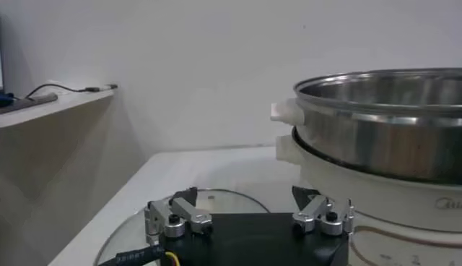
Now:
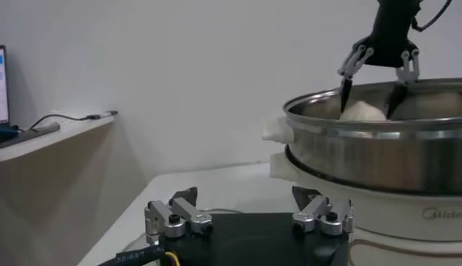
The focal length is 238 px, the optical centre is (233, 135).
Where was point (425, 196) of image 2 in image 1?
[437, 184]
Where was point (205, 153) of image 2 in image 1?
[205, 133]
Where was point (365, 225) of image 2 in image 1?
[370, 211]
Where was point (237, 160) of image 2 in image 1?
[238, 142]
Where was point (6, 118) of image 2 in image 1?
[1, 85]
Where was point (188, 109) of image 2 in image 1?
[190, 87]
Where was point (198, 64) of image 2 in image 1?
[203, 40]
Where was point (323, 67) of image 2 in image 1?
[332, 51]
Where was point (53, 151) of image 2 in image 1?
[49, 122]
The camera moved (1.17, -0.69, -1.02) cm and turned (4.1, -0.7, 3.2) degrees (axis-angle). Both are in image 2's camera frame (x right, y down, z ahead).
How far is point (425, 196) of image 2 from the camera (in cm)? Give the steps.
Same point in image 1: (437, 184)
Lens distortion: small
Corrected for the turn = (437, 184) rotated by (-4.1, 0.7, -3.2) degrees = (448, 191)
Parallax in x = 448 − 425 = 23 px
Pixels from centre = 448 − 233 = 215 px
Depth = (focal length × move right − pixels from centre × move ahead) ÷ parallax = (238 × 1.17 − 215 × (-1.02)) ÷ 23 = (278.46 − (-219.3)) ÷ 23 = 497.76 ÷ 23 = 21.6 cm
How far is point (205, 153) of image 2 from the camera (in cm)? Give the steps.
Same point in image 1: (205, 133)
Lens distortion: small
Corrected for the turn = (205, 133) rotated by (-4.1, 0.7, -3.2) degrees = (208, 152)
Parallax in x = 208 − 205 = 3 px, too small to triangulate
Depth by eye ≈ 73.2 cm
